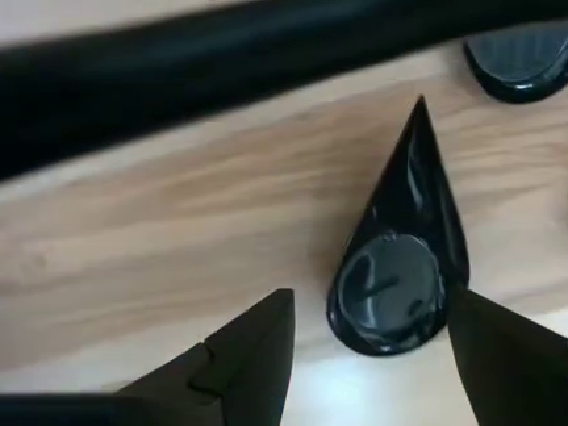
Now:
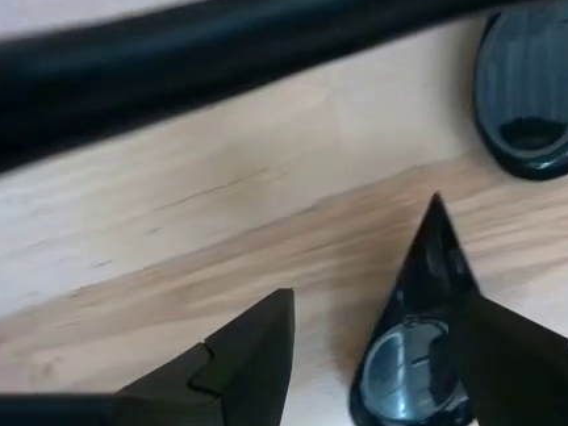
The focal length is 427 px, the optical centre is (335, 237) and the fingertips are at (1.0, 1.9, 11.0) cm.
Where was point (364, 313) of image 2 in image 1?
[342, 226]
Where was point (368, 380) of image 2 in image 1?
[344, 290]
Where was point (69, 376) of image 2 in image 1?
[64, 267]
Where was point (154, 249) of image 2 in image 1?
[148, 144]
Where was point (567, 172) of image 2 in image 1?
[544, 97]
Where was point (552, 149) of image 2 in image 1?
[532, 74]
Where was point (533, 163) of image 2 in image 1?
[512, 85]
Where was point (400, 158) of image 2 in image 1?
[387, 73]
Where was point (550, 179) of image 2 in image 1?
[527, 103]
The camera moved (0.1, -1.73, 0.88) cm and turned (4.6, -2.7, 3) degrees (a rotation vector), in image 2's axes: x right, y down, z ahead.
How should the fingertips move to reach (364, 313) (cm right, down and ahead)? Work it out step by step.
In image 1: (342, 226)
Lens distortion: small
Corrected for the turn = (342, 226) rotated by (-4.6, 2.7, -3) degrees = (362, 259)
Parallax in y = 259 - 313 = -54 px
Pixels from centre = 259 - 237 = 22 px
Depth = (focal length * move down - pixels from centre * move ahead) / parallax = (427 * (-1.73) - 22 * 0.88) / (-54) = (-738.71 - 19.36) / (-54) = -758.07 / (-54) = 14.0 cm
Right of the camera = (x - centre x) * depth / focal length = (364 - 335) * 14.0 / 427 = 1.0 cm
Down from the camera = (y - centre y) * depth / focal length = (313 - 237) * 14.0 / 427 = 2.5 cm
From the fingertips = (right, down, depth) - fingertips = (1.0, 2.5, 14.0) - (1.0, 1.9, 11.0) = (0.0, 0.6, 3.0) cm
Between the fingers? no
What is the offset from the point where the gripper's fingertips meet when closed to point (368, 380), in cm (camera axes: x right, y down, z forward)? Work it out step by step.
In image 1: (344, 290)
Lens distortion: small
Corrected for the turn = (344, 290) rotated by (-4.6, 2.7, -3) degrees = (368, 324)
Parallax in y = 324 - 380 = -56 px
Pixels from centre = 324 - 237 = 87 px
Depth = (focal length * move down - pixels from centre * move ahead) / parallax = (427 * (-1.73) - 87 * 0.88) / (-56) = (-738.71 - 76.56) / (-56) = -815.27 / (-56) = 14.6 cm
Right of the camera = (x - centre x) * depth / focal length = (368 - 335) * 14.6 / 427 = 1.1 cm
Down from the camera = (y - centre y) * depth / focal length = (380 - 237) * 14.6 / 427 = 4.9 cm
From the fingertips = (right, down, depth) - fingertips = (1.1, 4.9, 14.6) - (1.0, 1.9, 11.0) = (0.1, 3.0, 3.6) cm
Between the fingers? no
